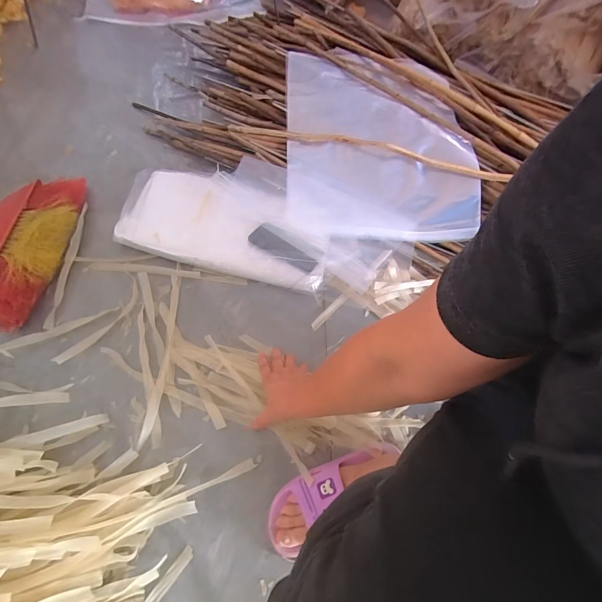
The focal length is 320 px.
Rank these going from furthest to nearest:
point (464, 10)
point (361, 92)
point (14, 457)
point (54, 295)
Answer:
1. point (464, 10)
2. point (361, 92)
3. point (54, 295)
4. point (14, 457)

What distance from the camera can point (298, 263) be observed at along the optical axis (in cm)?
68.7

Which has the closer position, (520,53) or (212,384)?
(212,384)

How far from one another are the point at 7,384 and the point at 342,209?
2.442 feet

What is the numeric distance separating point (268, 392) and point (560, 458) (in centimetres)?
43.1

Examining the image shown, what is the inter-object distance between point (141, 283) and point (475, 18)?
129.3 cm

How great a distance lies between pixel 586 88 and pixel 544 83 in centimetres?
11.7

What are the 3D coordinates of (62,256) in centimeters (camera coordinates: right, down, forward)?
(-49.7, -9.3, 67.0)

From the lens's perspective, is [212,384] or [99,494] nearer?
[99,494]

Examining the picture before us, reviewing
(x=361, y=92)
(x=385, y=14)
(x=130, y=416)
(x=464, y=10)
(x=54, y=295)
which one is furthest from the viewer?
(x=385, y=14)

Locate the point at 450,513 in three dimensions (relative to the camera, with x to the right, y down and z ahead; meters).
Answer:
(0.092, 0.131, 0.198)

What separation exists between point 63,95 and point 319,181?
1.058 meters

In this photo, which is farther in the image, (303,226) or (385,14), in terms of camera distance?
(385,14)

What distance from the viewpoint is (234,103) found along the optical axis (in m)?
0.958

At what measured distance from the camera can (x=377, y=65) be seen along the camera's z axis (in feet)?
2.970

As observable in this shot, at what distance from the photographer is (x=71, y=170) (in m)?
0.820

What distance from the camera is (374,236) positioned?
29.81 inches

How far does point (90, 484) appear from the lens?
0.487 metres

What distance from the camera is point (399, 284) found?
723 millimetres

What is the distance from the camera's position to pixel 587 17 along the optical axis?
0.932 m

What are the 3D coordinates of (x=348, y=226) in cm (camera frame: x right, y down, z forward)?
(11.3, -17.6, 75.8)

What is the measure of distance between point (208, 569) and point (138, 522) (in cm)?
12.6

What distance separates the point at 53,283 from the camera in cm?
65.4
